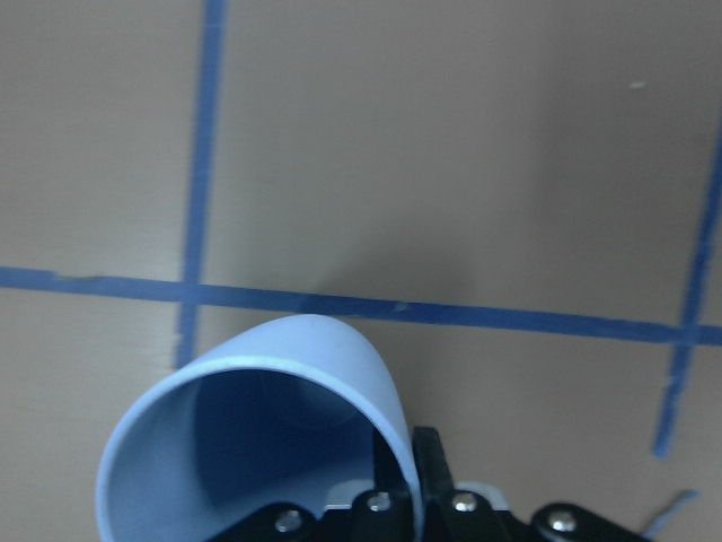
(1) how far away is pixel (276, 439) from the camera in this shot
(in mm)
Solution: 213 mm.
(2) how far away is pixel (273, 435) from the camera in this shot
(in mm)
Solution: 213 mm.
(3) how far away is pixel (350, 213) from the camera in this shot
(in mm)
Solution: 245 mm.
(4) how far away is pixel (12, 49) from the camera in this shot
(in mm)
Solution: 235 mm.
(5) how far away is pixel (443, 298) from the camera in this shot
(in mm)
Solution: 251 mm.
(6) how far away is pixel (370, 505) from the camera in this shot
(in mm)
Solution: 112 mm.
